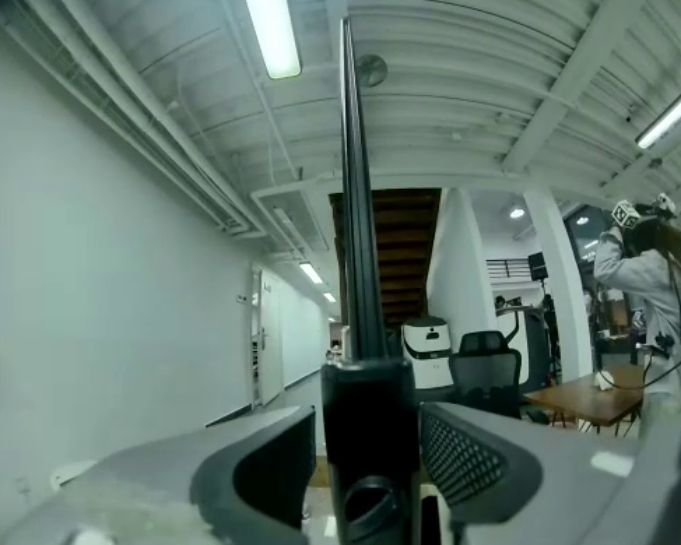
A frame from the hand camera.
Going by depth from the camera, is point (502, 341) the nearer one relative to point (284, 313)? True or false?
true
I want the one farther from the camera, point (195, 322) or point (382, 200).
Between point (195, 322) and point (382, 200), the more distant from the lens is point (382, 200).
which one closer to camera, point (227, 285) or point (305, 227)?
Of point (227, 285) and point (305, 227), nearest the camera position is point (227, 285).
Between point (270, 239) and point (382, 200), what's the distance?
In the real scene, point (270, 239) and point (382, 200) are separated by 6.1 ft, point to point.
